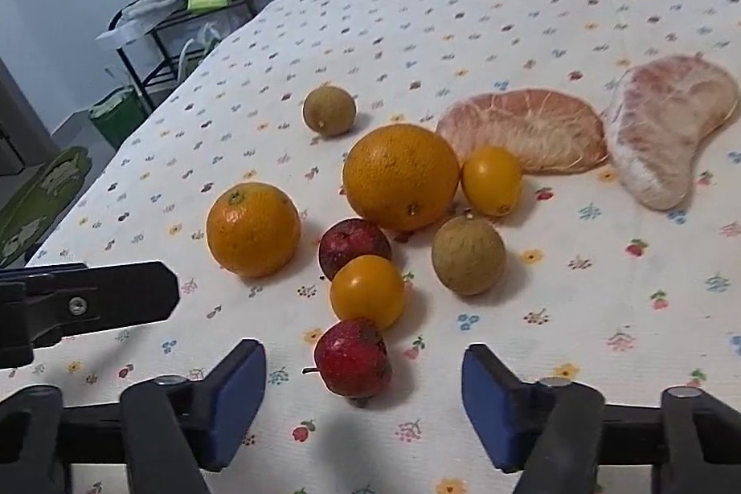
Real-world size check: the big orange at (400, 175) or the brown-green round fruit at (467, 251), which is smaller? brown-green round fruit
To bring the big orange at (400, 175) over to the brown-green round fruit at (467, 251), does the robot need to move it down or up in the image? down
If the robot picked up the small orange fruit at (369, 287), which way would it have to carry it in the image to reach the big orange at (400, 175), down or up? up
